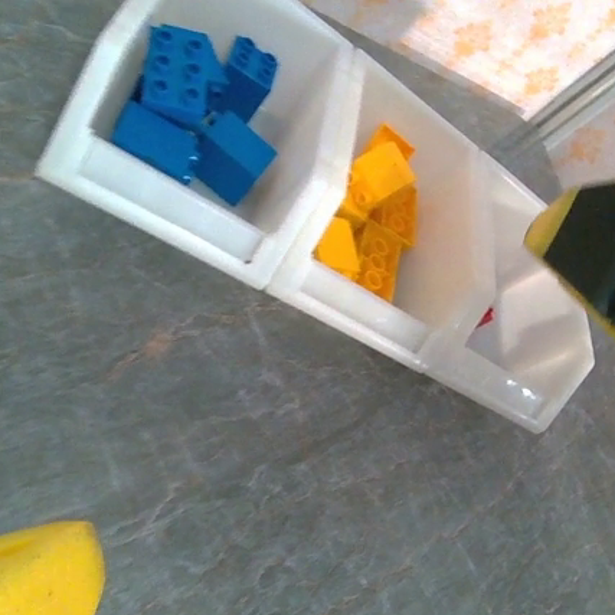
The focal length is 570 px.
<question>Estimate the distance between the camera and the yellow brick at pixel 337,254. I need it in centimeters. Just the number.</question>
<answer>35.0</answer>
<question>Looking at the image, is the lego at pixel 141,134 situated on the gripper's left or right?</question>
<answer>left</answer>
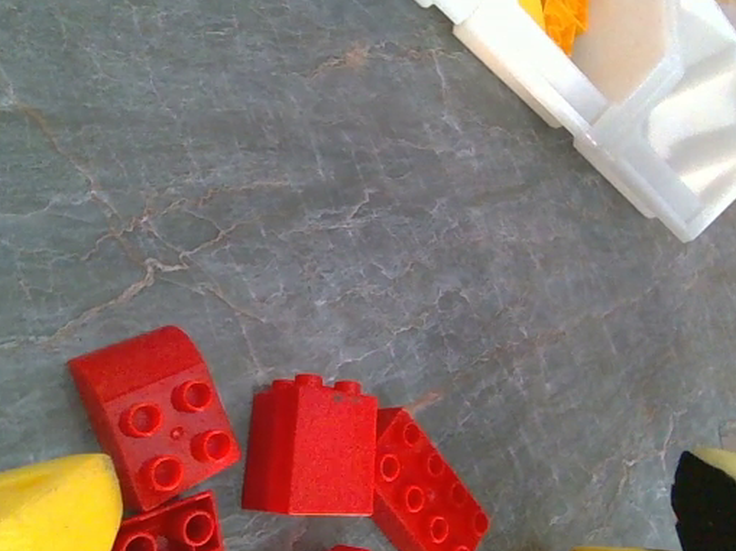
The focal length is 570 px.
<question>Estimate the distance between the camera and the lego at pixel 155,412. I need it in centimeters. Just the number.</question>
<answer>15.9</answer>
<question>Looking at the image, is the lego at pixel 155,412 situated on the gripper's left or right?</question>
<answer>left</answer>
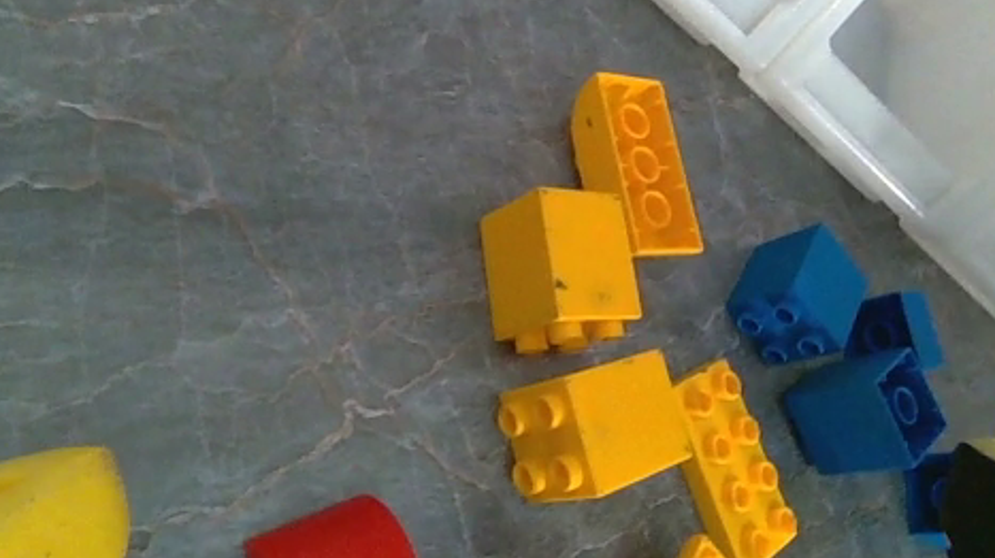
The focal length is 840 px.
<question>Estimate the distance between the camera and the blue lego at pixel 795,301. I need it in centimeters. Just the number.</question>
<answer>29.6</answer>
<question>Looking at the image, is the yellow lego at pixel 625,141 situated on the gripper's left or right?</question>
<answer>right</answer>
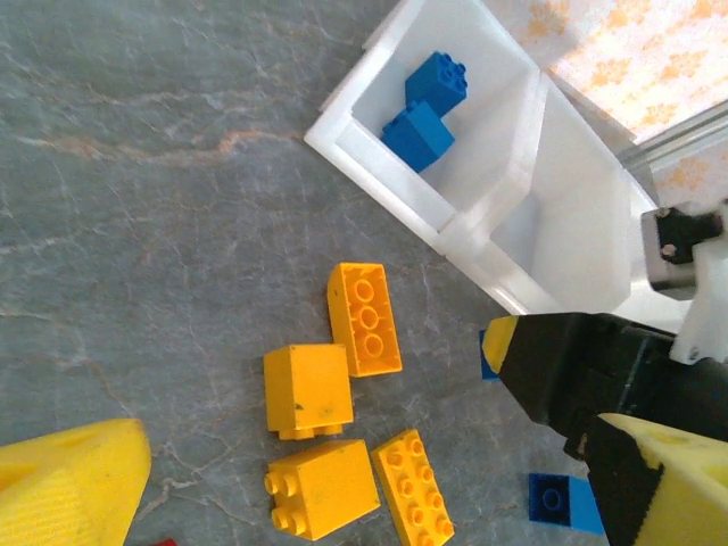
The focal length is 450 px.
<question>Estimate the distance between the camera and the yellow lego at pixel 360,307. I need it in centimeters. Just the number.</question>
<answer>25.7</answer>
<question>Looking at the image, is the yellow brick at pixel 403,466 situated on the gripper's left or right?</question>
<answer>right</answer>
